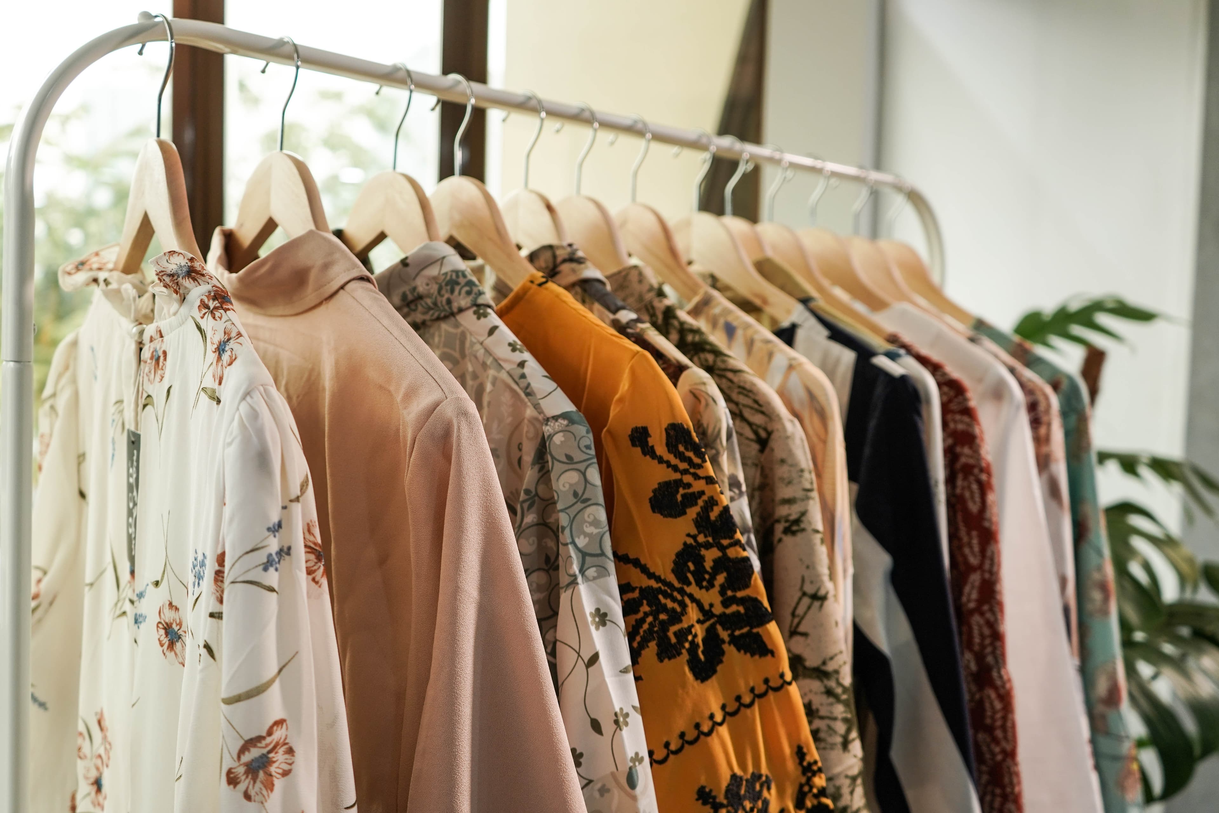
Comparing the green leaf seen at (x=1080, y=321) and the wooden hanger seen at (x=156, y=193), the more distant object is the green leaf.
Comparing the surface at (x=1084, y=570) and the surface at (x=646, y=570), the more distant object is the surface at (x=1084, y=570).
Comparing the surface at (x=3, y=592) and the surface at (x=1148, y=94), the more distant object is the surface at (x=1148, y=94).
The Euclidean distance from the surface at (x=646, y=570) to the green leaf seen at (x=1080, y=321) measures four feet.
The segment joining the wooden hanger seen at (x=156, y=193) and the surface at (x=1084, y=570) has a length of three feet.
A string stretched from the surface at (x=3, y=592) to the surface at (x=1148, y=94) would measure eight feet.
